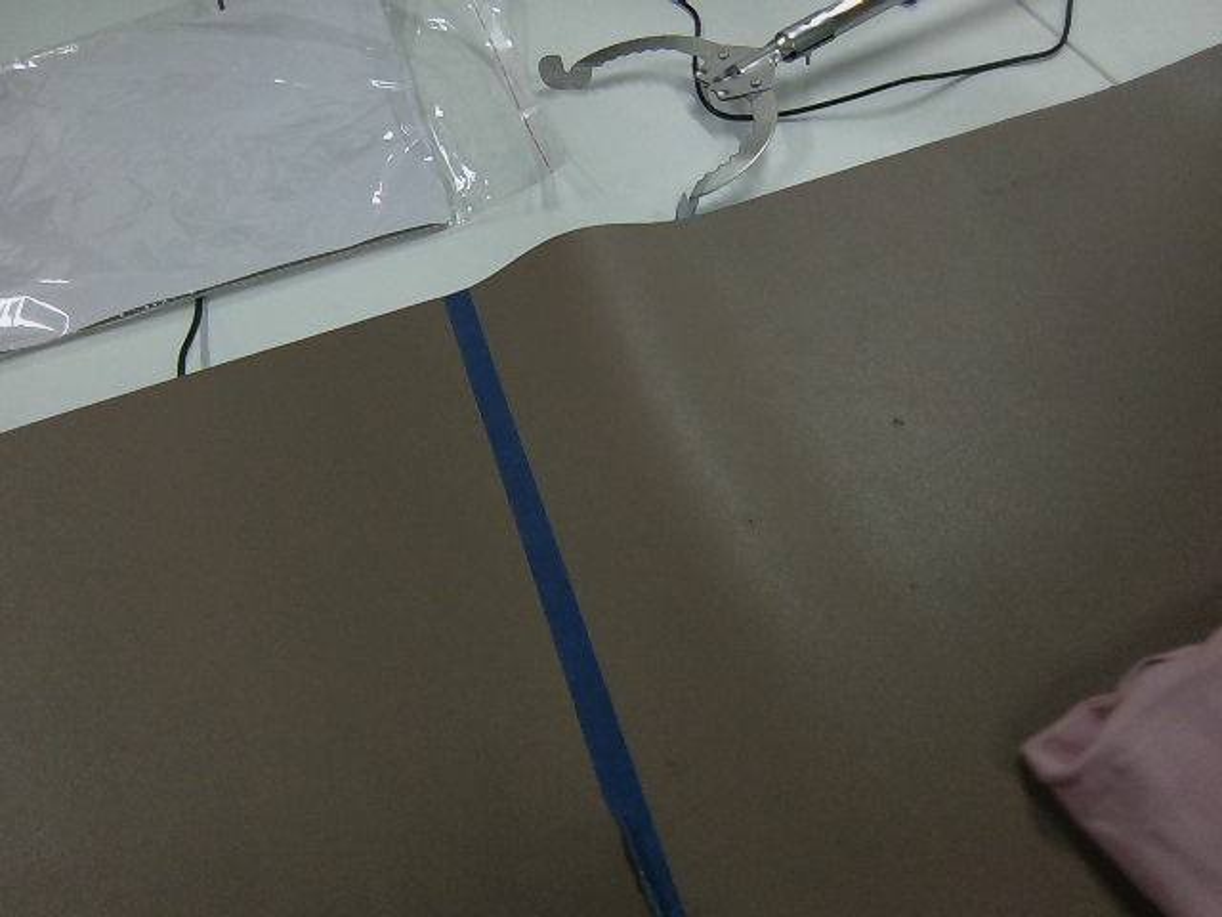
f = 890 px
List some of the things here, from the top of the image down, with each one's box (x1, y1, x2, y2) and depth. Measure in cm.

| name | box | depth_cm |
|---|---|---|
| clear plastic bag | [384, 0, 559, 220] | 55.4 |
| metal claw pliers | [538, 0, 907, 218] | 53.0 |
| blue tape strip | [447, 290, 684, 917] | 23.3 |
| pink cloth | [1022, 630, 1222, 917] | 22.3 |

